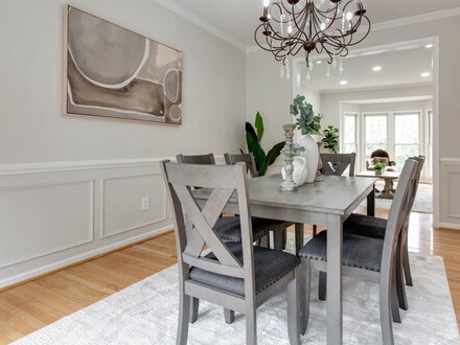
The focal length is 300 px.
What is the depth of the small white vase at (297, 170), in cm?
196.4
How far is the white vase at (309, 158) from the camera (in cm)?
209.0
